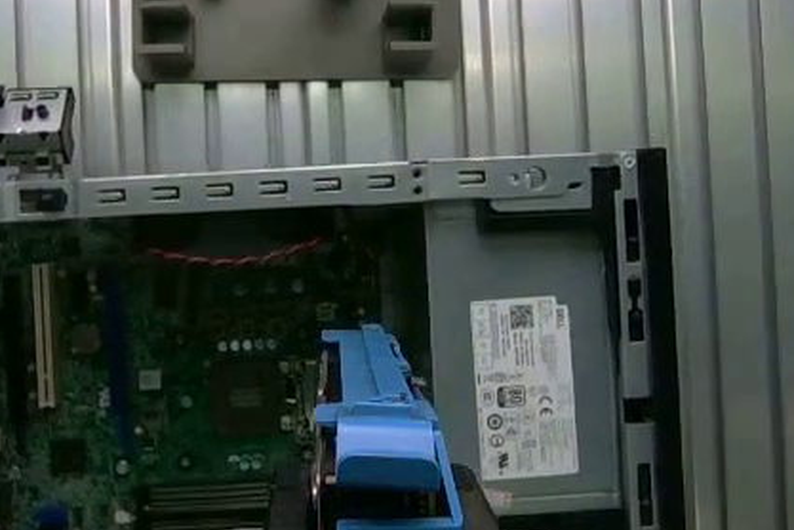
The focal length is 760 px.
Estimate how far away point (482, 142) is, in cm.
48.8
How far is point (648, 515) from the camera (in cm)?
31.6
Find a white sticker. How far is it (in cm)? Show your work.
Pixel: (518, 336)
Opposite edges: (519, 300), (530, 477)
Apparent span = sqrt((530 - 519)**2 + (477 - 300)**2) = 177 px
Actual span ~ 7.7 cm
Distance = focal length * actual span / apparent span = 760 * 7.7 / 177 = 33.1 cm
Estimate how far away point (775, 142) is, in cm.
49.3
